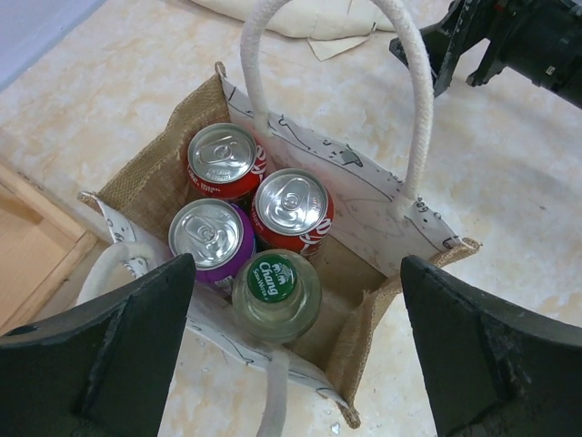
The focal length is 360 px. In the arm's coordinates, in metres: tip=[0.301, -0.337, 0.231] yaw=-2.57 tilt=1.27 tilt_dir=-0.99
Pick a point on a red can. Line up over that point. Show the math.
Red can: at (292, 213)
Where the gripper would land: (303, 299)
Error right in the picture ≈ -0.007 m
Error up in the picture ≈ 0.064 m
Picture right, in the arm's axes = (cos(yaw), sin(yaw)) = (cos(-2.57), sin(-2.57)) = (-0.841, -0.541)
Picture up, in the arm's axes = (-sin(yaw), cos(yaw)) = (0.541, -0.841)
Move = error right × picture right + error up × picture up = -0.007 × (-0.841, -0.541) + 0.064 × (0.541, -0.841) = (0.041, -0.050) m
New position = tip + move = (0.301, -0.337) + (0.041, -0.050) = (0.342, -0.387) m
Distance to move = √(0.041² + (-0.050)²) = 0.065 m
Lined up before moving (within 0.02 m)? 0.065 ≥ 0.02, so no
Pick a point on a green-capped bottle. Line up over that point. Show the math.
Green-capped bottle: at (277, 287)
Where the gripper would land: (303, 299)
Error right in the picture ≈ -0.012 m
Error up in the picture ≈ 0.000 m
Picture right, in the arm's axes = (cos(yaw), sin(yaw)) = (cos(-2.57), sin(-2.57)) = (-0.841, -0.541)
Picture up, in the arm's axes = (-sin(yaw), cos(yaw)) = (0.541, -0.841)
Move = error right × picture right + error up × picture up = -0.012 × (-0.841, -0.541) + 0.000 × (0.541, -0.841) = (0.010, 0.006) m
New position = tip + move = (0.301, -0.337) + (0.010, 0.006) = (0.311, -0.331) m
Distance to move = √(0.010² + 0.006²) = 0.012 m
Lined up before moving (within 0.02 m)? 0.012 < 0.02, so yes
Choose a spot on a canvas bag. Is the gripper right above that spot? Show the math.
Canvas bag: at (383, 225)
Where the gripper would land: (303, 299)
Error right in the picture ≈ 0.063 m
Error up in the picture ≈ 0.064 m
Picture right, in the arm's axes = (cos(yaw), sin(yaw)) = (cos(-2.57), sin(-2.57)) = (-0.841, -0.541)
Picture up, in the arm's axes = (-sin(yaw), cos(yaw)) = (0.541, -0.841)
Move = error right × picture right + error up × picture up = 0.063 × (-0.841, -0.541) + 0.064 × (0.541, -0.841) = (-0.018, -0.088) m
New position = tip + move = (0.301, -0.337) + (-0.018, -0.088) = (0.283, -0.425) m
Distance to move = √((-0.018)² + (-0.088)²) = 0.090 m
Lined up (within 0.02 m)? 0.090 ≥ 0.02, so no
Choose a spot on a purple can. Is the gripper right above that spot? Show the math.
Purple can: at (211, 229)
Where the gripper would land: (303, 299)
Error right in the picture ≈ -0.065 m
Error up in the picture ≈ 0.052 m
Picture right, in the arm's axes = (cos(yaw), sin(yaw)) = (cos(-2.57), sin(-2.57)) = (-0.841, -0.541)
Picture up, in the arm's axes = (-sin(yaw), cos(yaw)) = (0.541, -0.841)
Move = error right × picture right + error up × picture up = -0.065 × (-0.841, -0.541) + 0.052 × (0.541, -0.841) = (0.083, -0.009) m
New position = tip + move = (0.301, -0.337) + (0.083, -0.009) = (0.384, -0.346) m
Distance to move = √(0.083² + (-0.009)²) = 0.083 m
Lined up (within 0.02 m)? 0.083 ≥ 0.02, so no
